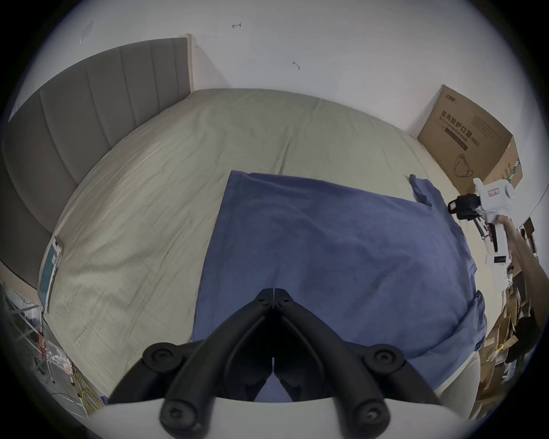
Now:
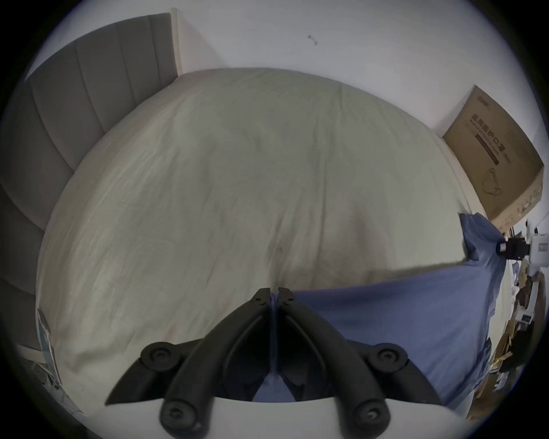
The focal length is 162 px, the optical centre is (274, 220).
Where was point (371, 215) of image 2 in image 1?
[318, 163]
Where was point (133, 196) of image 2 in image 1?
[175, 154]
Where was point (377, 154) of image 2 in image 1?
[331, 138]
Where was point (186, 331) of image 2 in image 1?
[204, 204]
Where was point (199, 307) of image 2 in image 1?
[214, 193]
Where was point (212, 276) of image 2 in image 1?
[224, 180]
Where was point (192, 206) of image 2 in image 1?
[215, 156]
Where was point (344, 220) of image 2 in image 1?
[298, 163]
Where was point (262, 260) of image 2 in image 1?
[251, 174]
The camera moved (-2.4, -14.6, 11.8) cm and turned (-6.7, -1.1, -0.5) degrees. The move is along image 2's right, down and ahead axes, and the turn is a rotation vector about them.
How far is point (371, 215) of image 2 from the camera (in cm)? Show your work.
Same point in image 1: (318, 163)
Lens distortion: too large to triangulate
Depth ≈ 17.8 cm
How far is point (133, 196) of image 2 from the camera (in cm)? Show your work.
Same point in image 1: (175, 154)
Lens distortion: too large to triangulate
Depth ≈ 15.8 cm
